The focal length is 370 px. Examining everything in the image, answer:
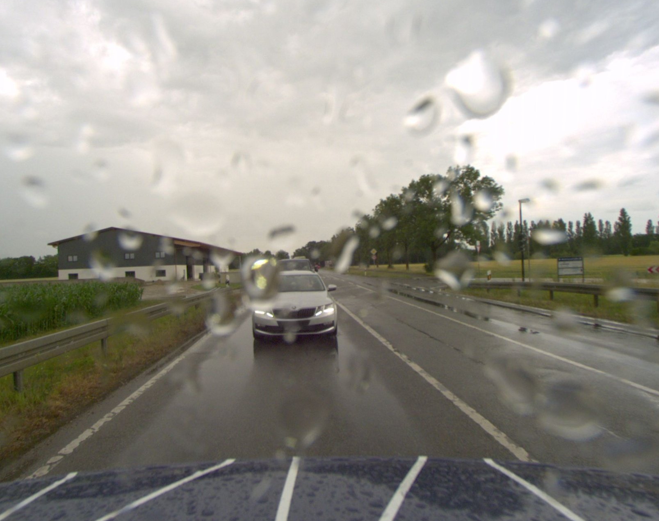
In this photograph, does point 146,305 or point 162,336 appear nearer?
point 162,336

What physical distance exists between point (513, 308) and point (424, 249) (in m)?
47.9

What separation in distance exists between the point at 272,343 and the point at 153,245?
6805 cm

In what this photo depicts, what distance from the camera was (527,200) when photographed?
21571 millimetres

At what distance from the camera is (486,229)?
48.9 m

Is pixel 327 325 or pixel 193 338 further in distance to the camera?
pixel 193 338

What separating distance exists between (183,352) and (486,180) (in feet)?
142

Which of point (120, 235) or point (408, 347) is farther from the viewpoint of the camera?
point (120, 235)

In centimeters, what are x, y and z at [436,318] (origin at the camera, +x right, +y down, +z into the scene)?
(298, 167, 1091)

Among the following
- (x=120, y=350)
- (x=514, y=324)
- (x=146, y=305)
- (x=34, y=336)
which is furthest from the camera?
(x=146, y=305)

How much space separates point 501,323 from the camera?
396 inches

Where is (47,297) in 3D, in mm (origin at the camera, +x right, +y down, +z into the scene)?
(-11695, 1539, 14413)

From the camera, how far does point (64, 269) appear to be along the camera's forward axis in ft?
217

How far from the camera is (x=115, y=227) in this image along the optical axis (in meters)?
66.4

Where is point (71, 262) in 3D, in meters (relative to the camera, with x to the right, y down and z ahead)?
(-48.73, 0.38, 66.14)

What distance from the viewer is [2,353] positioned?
10.4 metres

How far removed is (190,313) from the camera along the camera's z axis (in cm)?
1264

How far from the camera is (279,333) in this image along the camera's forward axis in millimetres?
6763

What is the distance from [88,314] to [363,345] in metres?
15.8

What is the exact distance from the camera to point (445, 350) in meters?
7.10

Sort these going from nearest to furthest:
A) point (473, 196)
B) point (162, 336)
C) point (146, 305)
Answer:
point (162, 336), point (146, 305), point (473, 196)

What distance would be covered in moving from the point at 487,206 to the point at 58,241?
234 ft

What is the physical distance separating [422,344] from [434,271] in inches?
1627
